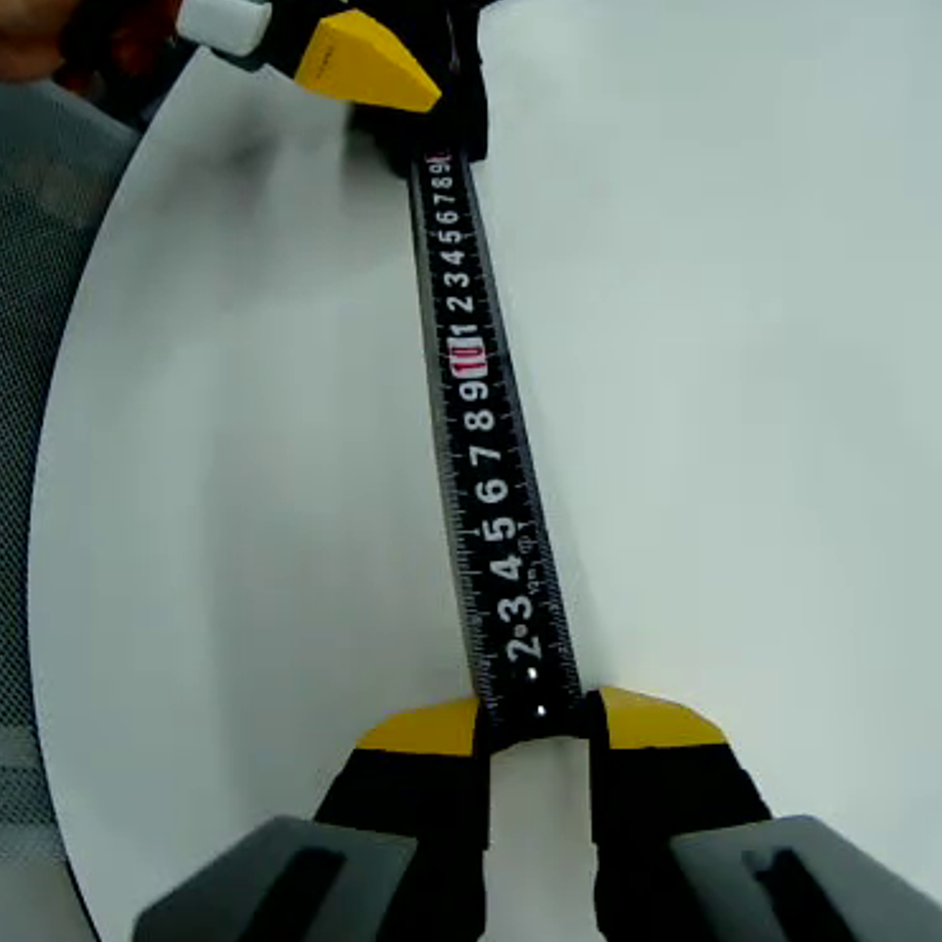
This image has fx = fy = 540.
[request] What's the minimum gripper opening that fits around the black tape measure?
[reply] I'd put it at 22 millimeters.
[request] How far off is the black tape measure from whoever took this picture?
[reply] That's 112 millimeters.
